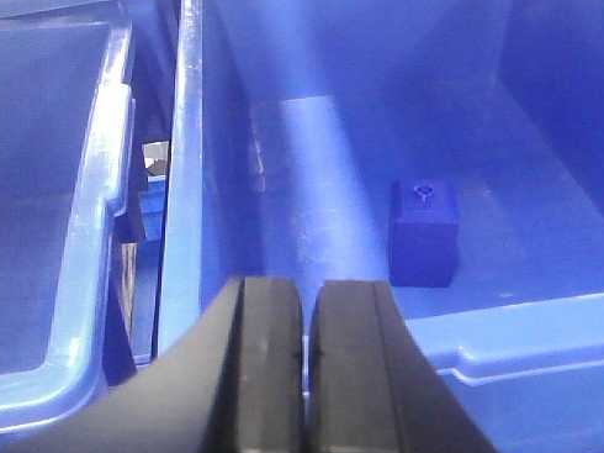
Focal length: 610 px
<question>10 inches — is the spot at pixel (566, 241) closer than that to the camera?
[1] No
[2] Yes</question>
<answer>1</answer>
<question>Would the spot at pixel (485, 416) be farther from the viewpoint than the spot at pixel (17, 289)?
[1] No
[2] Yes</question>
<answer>1</answer>
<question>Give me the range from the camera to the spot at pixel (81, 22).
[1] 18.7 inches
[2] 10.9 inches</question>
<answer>1</answer>
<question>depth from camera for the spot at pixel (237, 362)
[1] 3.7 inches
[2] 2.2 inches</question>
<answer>1</answer>
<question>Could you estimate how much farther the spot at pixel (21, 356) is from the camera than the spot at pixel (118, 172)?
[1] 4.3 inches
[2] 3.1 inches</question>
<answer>1</answer>
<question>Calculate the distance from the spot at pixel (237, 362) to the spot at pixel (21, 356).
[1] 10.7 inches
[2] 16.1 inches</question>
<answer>2</answer>
